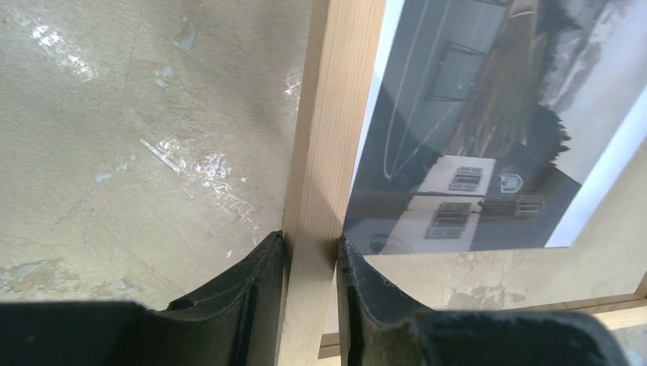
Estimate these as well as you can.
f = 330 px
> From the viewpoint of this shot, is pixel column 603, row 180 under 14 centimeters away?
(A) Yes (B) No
B
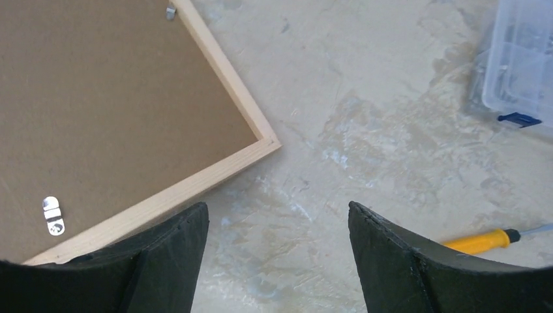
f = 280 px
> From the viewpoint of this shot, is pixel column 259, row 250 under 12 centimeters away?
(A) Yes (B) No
B
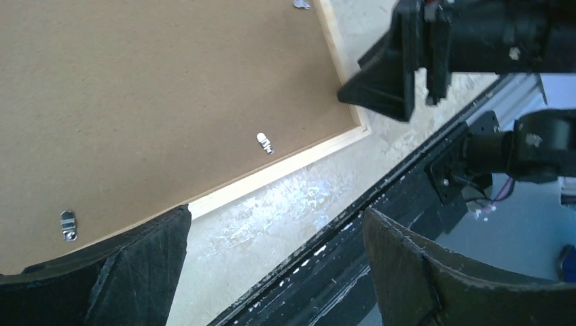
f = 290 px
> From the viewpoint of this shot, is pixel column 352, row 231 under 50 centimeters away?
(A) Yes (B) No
A
